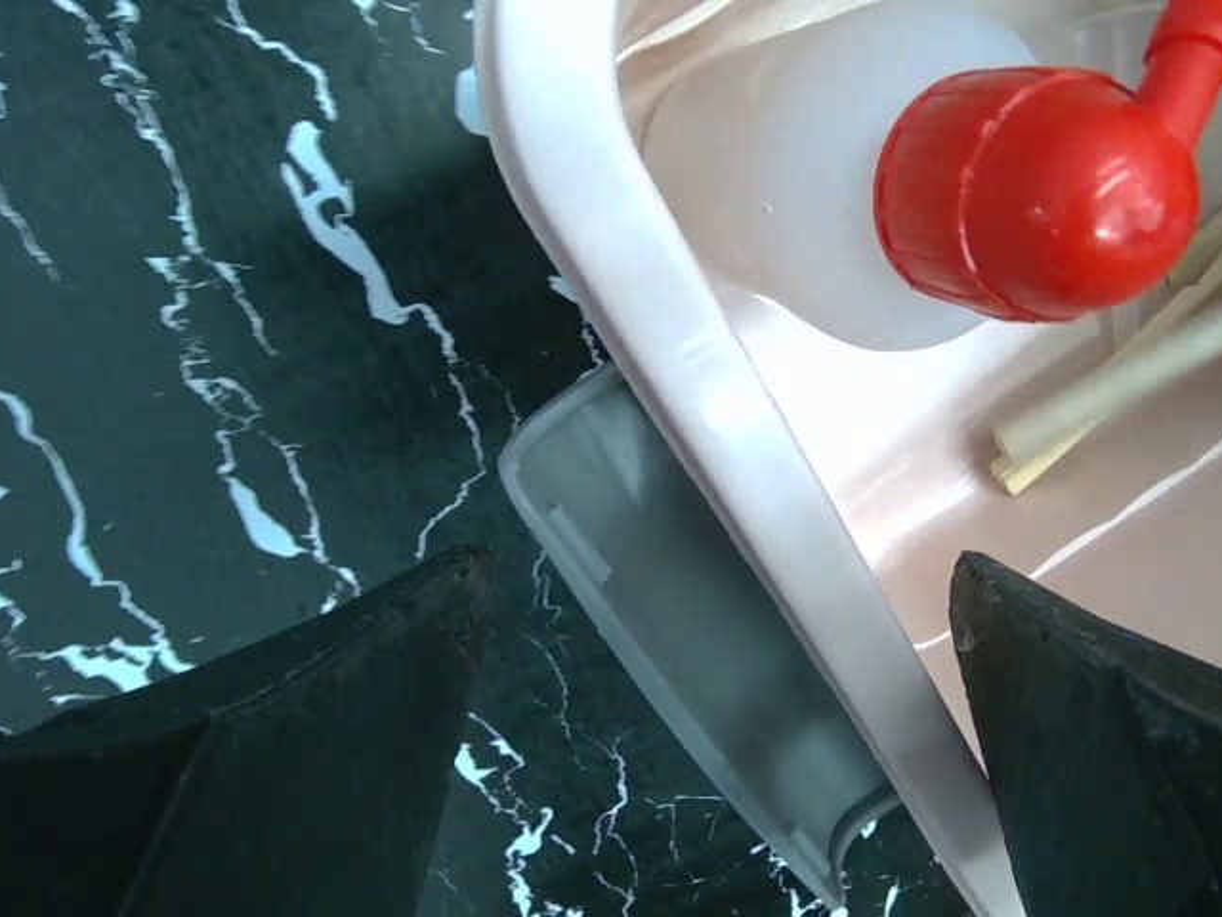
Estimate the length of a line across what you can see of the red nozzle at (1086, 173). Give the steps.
Physical size ≈ 3.2 cm
Edges: (1051, 70), (1130, 298)
Size in pixels = √((1130 − 1051)² + (298 − 70)²) = 241 px
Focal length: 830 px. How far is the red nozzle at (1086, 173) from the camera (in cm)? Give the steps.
Depth = focal length × physical size ÷ size in pixels = 830 × 3.2 ÷ 241 = 11.0 cm
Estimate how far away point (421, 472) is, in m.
0.233
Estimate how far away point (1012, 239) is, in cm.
10.7
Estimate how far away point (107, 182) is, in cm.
19.2
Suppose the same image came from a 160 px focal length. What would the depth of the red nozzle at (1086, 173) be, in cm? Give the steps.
Depth = focal length × physical size ÷ size in pixels = 160 × 3.2 ÷ 241 = 2.1 cm
